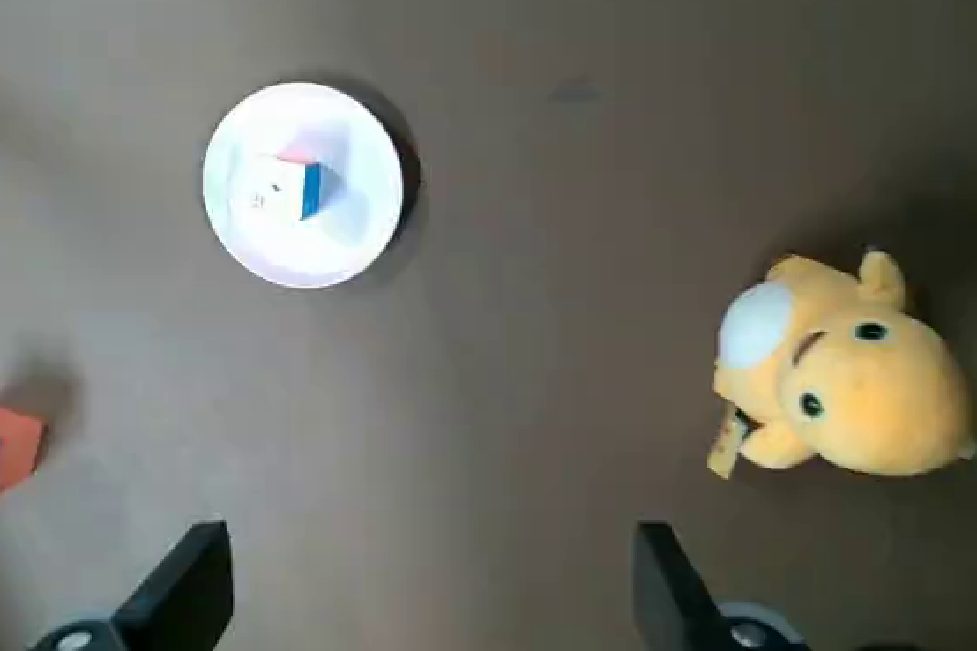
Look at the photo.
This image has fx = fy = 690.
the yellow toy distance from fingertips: 36.5 cm
